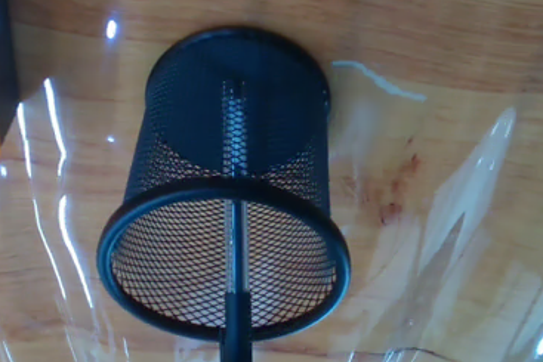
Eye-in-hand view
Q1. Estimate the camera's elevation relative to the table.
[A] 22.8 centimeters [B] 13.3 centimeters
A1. A

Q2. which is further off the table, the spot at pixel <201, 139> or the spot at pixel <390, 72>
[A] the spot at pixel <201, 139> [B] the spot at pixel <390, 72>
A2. A

